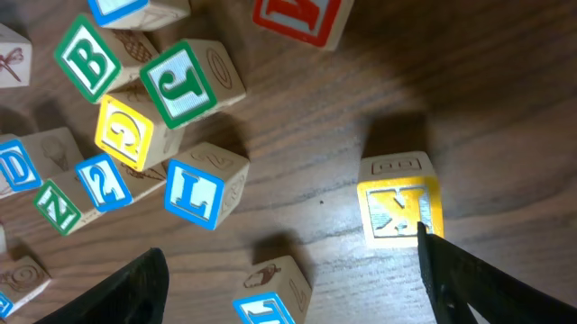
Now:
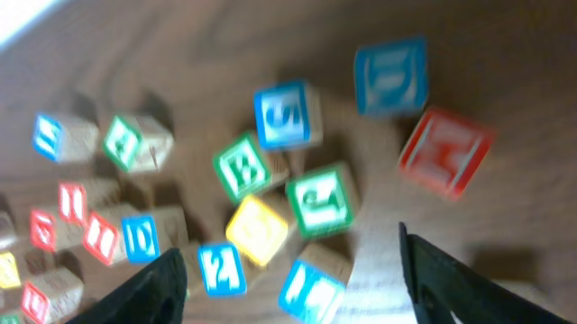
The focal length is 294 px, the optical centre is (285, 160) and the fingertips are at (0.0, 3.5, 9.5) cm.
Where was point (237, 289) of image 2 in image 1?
[124, 198]
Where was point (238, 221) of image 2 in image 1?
[103, 126]
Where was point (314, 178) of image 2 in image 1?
[165, 56]
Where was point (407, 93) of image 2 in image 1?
out of view
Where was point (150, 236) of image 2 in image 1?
[24, 161]
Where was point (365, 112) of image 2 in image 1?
out of view
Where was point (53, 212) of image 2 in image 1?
out of view
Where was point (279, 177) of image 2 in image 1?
[138, 66]
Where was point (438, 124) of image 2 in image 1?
out of view
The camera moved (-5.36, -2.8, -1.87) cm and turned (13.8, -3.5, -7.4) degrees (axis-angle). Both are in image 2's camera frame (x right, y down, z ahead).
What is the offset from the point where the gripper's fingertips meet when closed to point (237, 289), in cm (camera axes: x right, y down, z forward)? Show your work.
In image 1: (124, 198)
Lens distortion: small
With the camera's turn undone = (124, 198) rotated by (-13.8, 3.5, 7.4) degrees = (131, 250)
Disparity in x = 131 - 237 = -106 px
Pixels from centre = 131 - 285 = -154 px
Depth = (focal length × move right - pixels from centre × move ahead) / disparity = (294 × (-5.36) - (-154) × (-1.87)) / (-106) = (-1575.84 - 287.98) / (-106) = -1863.82 / (-106) = 17.6 cm
Right of the camera = (x - centre x) × depth / focal length = (237 - 285) × 17.6 / 294 = -2.9 cm
Down from the camera = (y - centre y) × depth / focal length = (289 - 160) × 17.6 / 294 = 7.7 cm
From the fingertips = (right, down, depth) - fingertips = (-2.9, 7.7, 17.6) - (0.0, 3.5, 9.5) = (-2.9, 4.2, 8.1) cm
Would closing now pinch that exact spot? no
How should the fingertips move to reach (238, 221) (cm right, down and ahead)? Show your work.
In image 1: (103, 126)
Lens distortion: small
With the camera's turn undone = (103, 126) rotated by (-13.8, 3.5, 7.4) degrees = (129, 176)
Disparity in x = 129 - 238 = -109 px
Pixels from centre = 129 - 285 = -156 px
Depth = (focal length × move right - pixels from centre × move ahead) / disparity = (294 × (-5.36) - (-156) × (-1.87)) / (-109) = (-1575.84 - 291.72) / (-109) = -1867.56 / (-109) = 17.1 cm
Right of the camera = (x - centre x) × depth / focal length = (238 - 285) × 17.1 / 294 = -2.7 cm
Down from the camera = (y - centre y) × depth / focal length = (221 - 160) × 17.1 / 294 = 3.5 cm
From the fingertips = (right, down, depth) - fingertips = (-2.7, 3.5, 17.1) - (0.0, 3.5, 9.5) = (-2.7, 0.0, 7.6) cm
Would closing now pinch that exact spot? no
